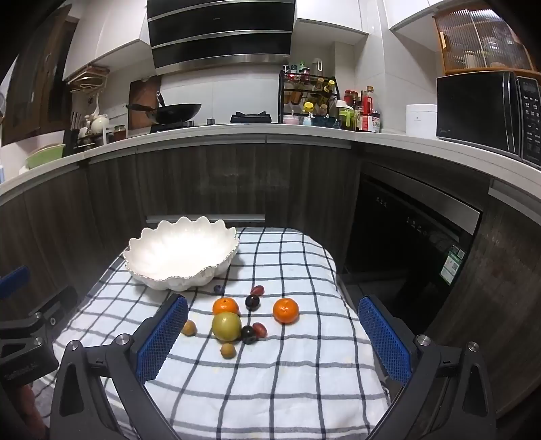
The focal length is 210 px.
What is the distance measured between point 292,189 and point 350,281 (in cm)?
50.2

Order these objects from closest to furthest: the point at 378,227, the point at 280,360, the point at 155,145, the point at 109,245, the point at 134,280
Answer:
the point at 280,360, the point at 134,280, the point at 378,227, the point at 155,145, the point at 109,245

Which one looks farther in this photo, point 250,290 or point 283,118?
point 283,118

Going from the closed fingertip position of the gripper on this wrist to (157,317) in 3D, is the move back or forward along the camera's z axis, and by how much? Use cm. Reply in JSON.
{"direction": "back", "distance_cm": 5.6}

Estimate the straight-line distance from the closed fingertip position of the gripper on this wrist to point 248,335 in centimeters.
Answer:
19.9

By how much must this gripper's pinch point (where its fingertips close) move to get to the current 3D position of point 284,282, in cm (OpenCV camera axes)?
(2.2, 6.7, 30.5)

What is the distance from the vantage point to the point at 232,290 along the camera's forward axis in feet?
1.346

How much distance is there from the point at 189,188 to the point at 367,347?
0.844m

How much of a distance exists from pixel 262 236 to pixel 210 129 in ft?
1.542

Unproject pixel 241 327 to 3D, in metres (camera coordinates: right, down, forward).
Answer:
(-0.053, 0.158, 0.322)

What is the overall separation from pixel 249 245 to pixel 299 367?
0.370 m

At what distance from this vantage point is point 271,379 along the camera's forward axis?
0.233 metres

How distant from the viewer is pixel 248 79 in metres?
1.061

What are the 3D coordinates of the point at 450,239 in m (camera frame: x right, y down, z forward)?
(0.387, 0.012, 0.333)

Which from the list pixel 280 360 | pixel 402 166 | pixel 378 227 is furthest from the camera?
pixel 378 227

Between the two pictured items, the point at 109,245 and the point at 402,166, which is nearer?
the point at 402,166

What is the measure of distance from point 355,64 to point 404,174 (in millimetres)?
979

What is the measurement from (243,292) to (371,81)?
3.794 ft

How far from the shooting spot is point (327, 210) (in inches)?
35.55

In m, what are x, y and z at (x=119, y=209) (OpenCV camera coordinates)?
(-0.776, -0.123, 0.841)

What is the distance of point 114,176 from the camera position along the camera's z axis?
76.5 cm

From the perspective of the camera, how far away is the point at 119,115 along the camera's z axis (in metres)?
1.050

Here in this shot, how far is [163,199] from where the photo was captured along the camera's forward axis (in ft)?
2.759

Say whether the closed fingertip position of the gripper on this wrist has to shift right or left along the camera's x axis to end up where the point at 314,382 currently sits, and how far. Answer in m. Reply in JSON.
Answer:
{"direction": "right", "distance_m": 0.055}

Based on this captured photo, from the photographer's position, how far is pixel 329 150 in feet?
2.571

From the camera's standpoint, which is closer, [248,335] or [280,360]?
[280,360]

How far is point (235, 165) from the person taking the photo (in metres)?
0.799
